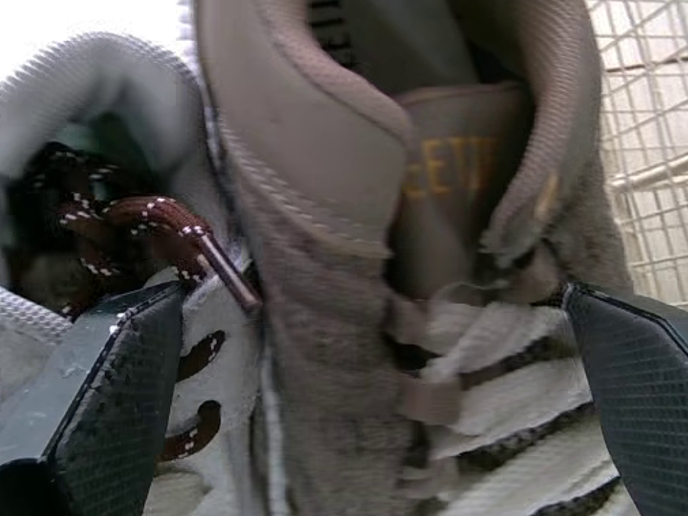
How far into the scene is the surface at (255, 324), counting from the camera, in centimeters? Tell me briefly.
Roughly 10.1cm.
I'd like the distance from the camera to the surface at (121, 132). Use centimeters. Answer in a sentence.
Its depth is about 9.6cm.
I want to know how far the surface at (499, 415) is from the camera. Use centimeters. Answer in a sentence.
I'd estimate 9.8cm.
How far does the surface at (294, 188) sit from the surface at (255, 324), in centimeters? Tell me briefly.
Close to 3.1cm.
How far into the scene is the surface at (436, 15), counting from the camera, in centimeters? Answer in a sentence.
It's 10.1cm away.
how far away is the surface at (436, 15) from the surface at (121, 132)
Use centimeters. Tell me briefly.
approx 6.2cm
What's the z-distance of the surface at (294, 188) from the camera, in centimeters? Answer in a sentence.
That's 8.3cm.
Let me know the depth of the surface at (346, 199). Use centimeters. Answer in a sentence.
It's 8.1cm away.
